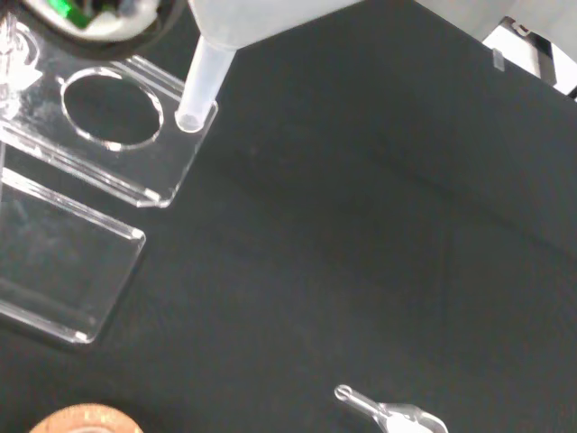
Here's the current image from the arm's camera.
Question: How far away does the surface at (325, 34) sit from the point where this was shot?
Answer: Close to 67.6 cm.

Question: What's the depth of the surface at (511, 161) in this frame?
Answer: Close to 72.4 cm.

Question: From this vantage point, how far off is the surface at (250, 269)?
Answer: Its depth is about 46.4 cm.

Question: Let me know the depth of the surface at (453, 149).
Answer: 67.9 cm.

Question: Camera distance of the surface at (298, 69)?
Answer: Estimated at 62.2 cm.

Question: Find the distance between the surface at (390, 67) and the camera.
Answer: Around 70.5 cm.

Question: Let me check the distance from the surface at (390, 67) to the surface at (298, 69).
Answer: They're about 14.7 cm apart.

